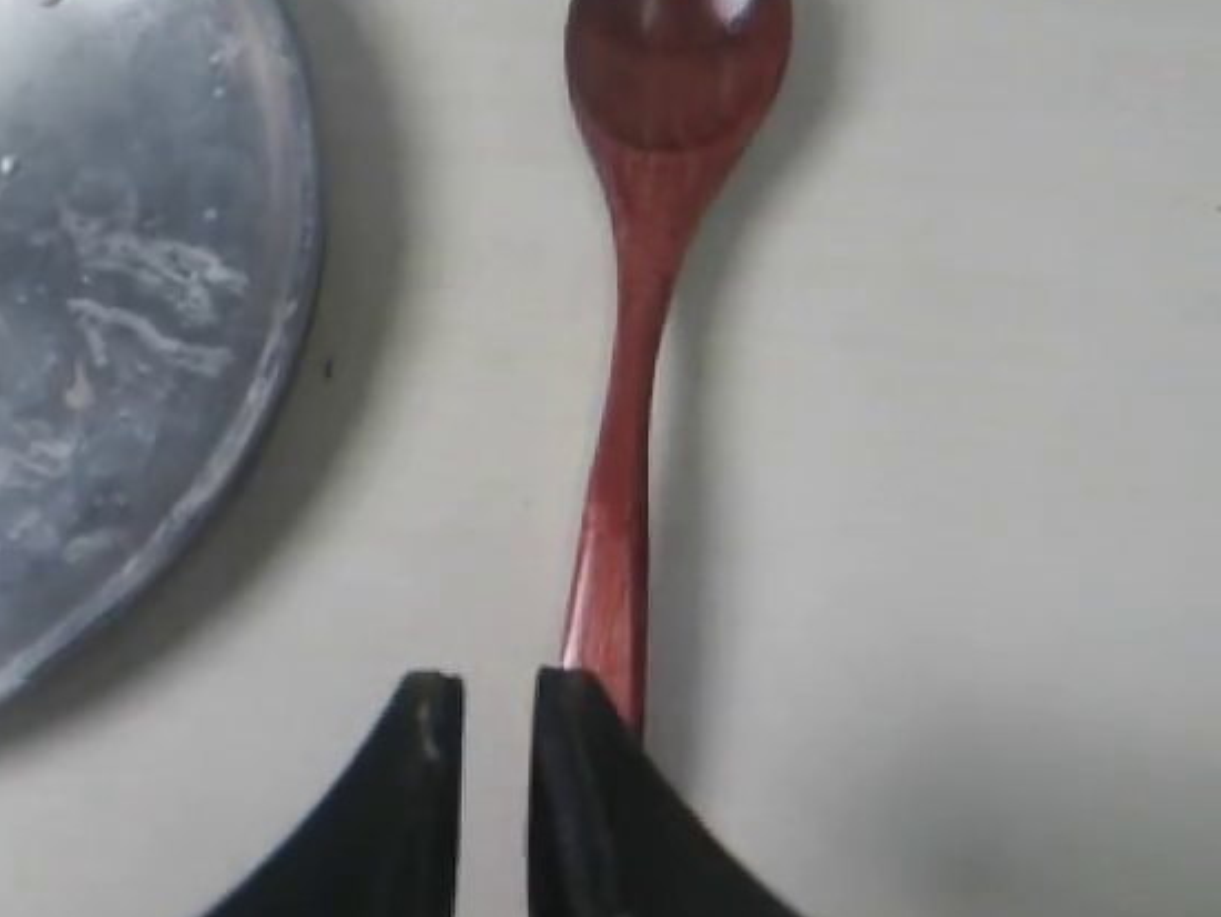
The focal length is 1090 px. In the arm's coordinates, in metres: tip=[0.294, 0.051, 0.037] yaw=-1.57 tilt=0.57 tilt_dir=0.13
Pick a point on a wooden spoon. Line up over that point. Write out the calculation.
Wooden spoon: pixel (675, 52)
Spot straight below the gripper: (523, 728)
Error right in the image ≈ 0.026 m
Error up in the image ≈ 0.119 m
Image right, in the arm's axes = (cos(yaw), sin(yaw)) = (cos(-1.57), sin(-1.57)) = (0.001, -1.000)
Image up, in the arm's axes = (-sin(yaw), cos(yaw)) = (1.000, 0.001)
Move = error right * image right + error up * image up = 0.026 * (0.001, -1.000) + 0.119 * (1.000, 0.001) = (0.119, -0.026) m
New position = tip + move = (0.294, 0.051) + (0.119, -0.026) = (0.413, 0.025) m
Distance to move = sqrt(0.119^2 + (-0.026)^2) = 0.122 m
Lined up to begin with (within 0.02 m)? 0.122 >= 0.02, so no
